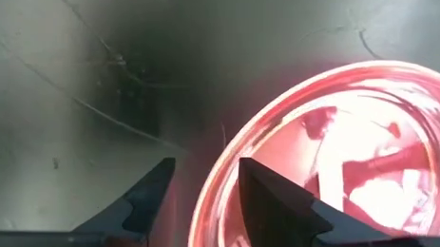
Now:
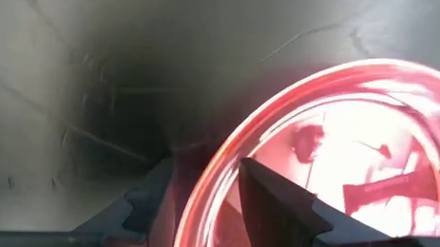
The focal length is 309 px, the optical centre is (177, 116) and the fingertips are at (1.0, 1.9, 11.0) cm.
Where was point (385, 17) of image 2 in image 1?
[392, 20]
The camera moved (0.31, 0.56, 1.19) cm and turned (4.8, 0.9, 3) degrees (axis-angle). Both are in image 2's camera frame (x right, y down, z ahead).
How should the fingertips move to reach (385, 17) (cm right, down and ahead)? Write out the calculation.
Match in image 1: (392, 20)
Lens distortion: small
Without the rotation = (392, 20) rotated by (-4.8, -0.9, -3) degrees = (376, 38)
Shift in y = 38 - 17 = 21 px
Pixels from centre = 38 - 116 = -78 px
Depth = (focal length · move down - pixels from centre · move ahead) / shift = (309 · 0.56 - (-78) · 1.19) / 21 = (173.04 - (-92.82)) / 21 = 265.86 / 21 = 12.7 cm
Right of the camera ≈ 8.7 cm
Down from the camera ≈ -4.1 cm
From the fingertips = (right, down, depth) - fingertips = (8.7, -4.1, 12.7) - (1.0, 1.9, 11.0) = (7.7, -6.0, 1.7) cm
Would closing now pinch that exact spot? no
